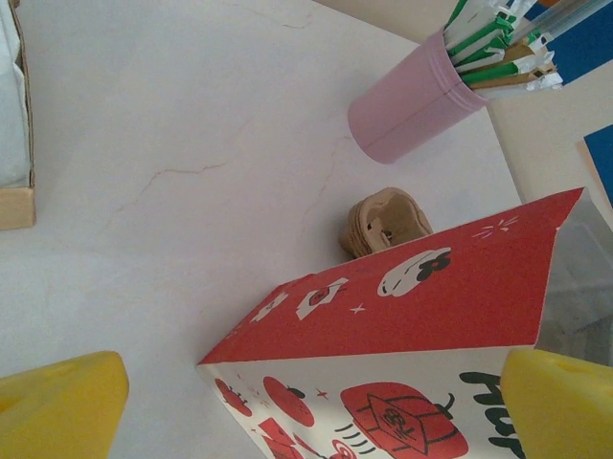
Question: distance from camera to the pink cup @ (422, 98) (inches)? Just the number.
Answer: 16.7

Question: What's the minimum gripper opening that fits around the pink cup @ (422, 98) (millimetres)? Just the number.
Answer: 95

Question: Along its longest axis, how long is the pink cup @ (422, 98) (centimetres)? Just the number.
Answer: 15.3

